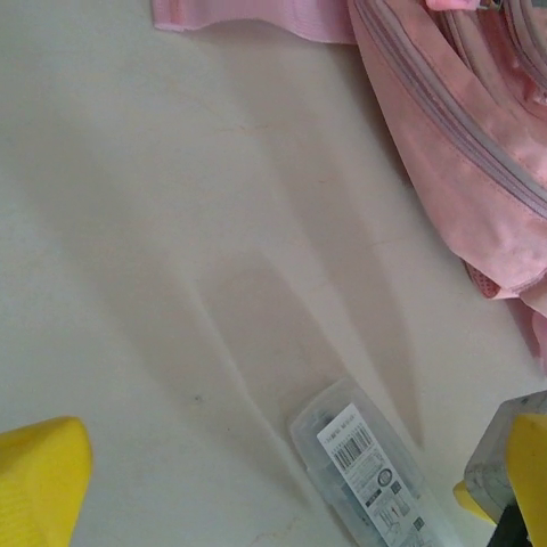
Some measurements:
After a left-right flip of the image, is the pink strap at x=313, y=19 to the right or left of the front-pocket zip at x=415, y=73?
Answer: right
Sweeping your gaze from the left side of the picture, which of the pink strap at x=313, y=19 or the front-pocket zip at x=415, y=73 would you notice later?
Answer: the front-pocket zip
